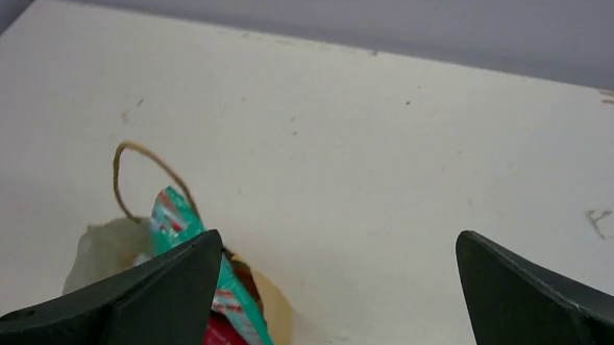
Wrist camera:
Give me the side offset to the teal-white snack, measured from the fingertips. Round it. left 11 cm
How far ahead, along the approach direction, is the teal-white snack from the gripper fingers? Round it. 8 cm
